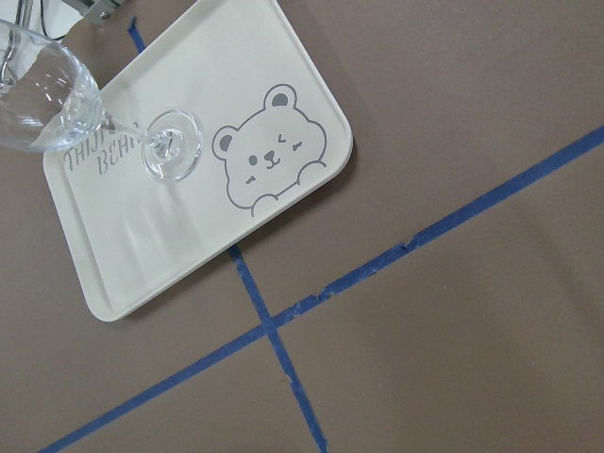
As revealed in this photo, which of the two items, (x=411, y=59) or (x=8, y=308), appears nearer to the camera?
(x=411, y=59)

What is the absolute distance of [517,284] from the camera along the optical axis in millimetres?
289

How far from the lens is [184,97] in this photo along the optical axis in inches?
16.51

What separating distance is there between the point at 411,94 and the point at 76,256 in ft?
1.184

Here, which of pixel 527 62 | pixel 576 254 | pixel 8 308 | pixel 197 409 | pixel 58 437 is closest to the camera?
pixel 576 254

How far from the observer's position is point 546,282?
282 millimetres

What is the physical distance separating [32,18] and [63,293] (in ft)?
1.594

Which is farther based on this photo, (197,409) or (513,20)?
(197,409)

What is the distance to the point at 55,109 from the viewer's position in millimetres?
289

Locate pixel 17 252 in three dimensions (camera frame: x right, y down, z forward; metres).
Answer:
(-0.330, 0.032, 0.502)

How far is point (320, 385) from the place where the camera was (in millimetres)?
337

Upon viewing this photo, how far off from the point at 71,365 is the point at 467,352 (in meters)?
0.387

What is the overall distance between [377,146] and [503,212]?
0.103 metres

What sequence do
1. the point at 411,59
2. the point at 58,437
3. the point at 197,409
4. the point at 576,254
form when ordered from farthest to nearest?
the point at 58,437 → the point at 197,409 → the point at 411,59 → the point at 576,254

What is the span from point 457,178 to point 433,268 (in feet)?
0.217

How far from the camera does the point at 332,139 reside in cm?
35.0

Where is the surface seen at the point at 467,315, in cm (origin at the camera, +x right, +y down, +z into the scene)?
(11.3, 6.2, 29.9)

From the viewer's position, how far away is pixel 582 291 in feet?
0.896

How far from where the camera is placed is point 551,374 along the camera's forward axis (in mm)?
276

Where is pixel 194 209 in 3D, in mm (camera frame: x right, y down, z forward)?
(-100, -14, 401)

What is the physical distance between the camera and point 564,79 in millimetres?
289

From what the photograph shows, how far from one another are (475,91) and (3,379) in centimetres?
56.5

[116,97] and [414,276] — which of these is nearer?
[414,276]
